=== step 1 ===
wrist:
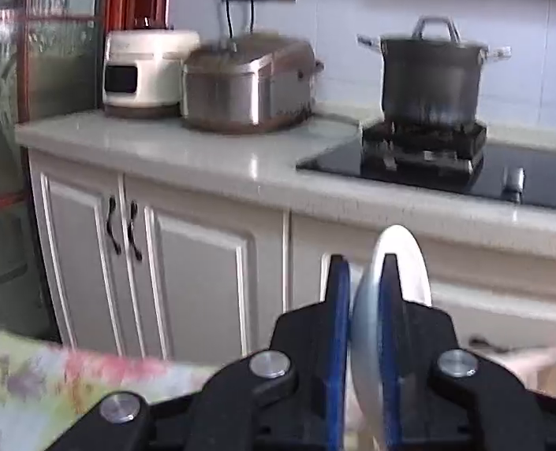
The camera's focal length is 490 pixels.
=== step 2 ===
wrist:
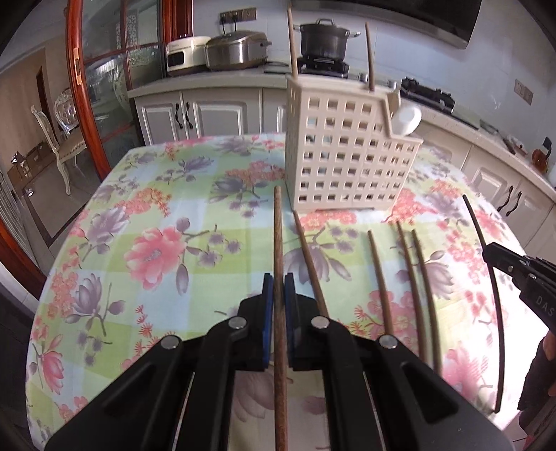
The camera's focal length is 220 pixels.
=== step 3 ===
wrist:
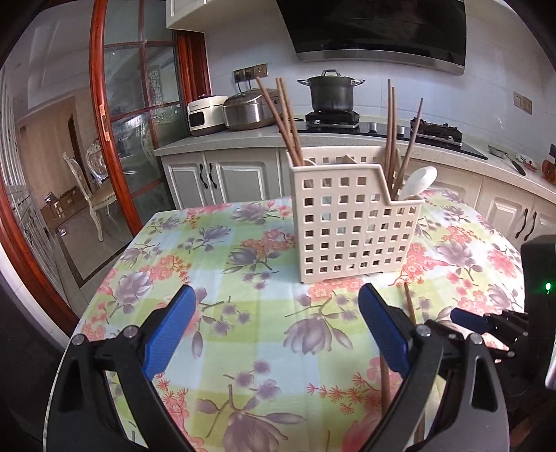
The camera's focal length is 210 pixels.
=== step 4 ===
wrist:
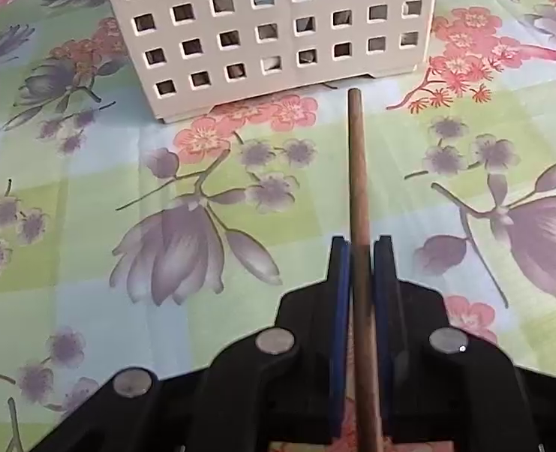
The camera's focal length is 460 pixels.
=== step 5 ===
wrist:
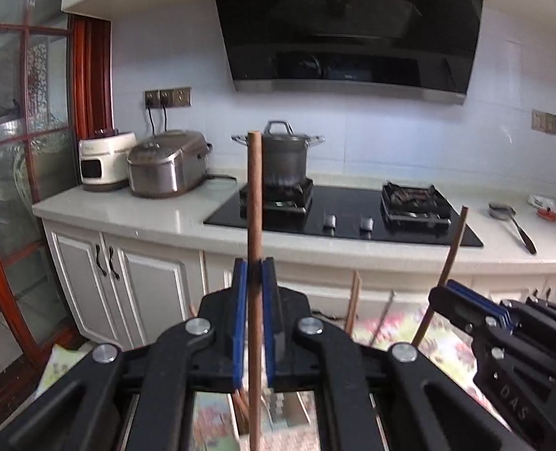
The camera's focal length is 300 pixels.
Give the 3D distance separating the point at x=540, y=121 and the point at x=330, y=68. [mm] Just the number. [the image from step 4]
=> 108
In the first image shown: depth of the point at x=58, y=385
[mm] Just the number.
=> 420
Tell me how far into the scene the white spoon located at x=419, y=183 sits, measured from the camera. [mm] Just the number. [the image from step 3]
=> 203
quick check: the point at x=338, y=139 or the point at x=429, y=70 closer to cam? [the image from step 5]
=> point at x=429, y=70
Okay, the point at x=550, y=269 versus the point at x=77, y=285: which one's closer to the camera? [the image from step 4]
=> point at x=550, y=269
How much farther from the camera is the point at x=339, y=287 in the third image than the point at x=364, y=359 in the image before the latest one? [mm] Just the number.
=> 129
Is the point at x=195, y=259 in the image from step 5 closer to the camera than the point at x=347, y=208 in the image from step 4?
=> no
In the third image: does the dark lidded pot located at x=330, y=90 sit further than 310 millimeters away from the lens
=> yes
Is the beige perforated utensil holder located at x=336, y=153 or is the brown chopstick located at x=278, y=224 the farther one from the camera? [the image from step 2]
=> beige perforated utensil holder
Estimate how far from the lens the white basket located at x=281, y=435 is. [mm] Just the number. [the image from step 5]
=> 248
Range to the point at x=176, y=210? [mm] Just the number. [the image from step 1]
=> 898
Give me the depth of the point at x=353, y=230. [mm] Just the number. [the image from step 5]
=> 813
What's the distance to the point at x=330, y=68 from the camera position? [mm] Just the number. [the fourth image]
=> 211
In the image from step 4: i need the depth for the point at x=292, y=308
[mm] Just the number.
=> 97
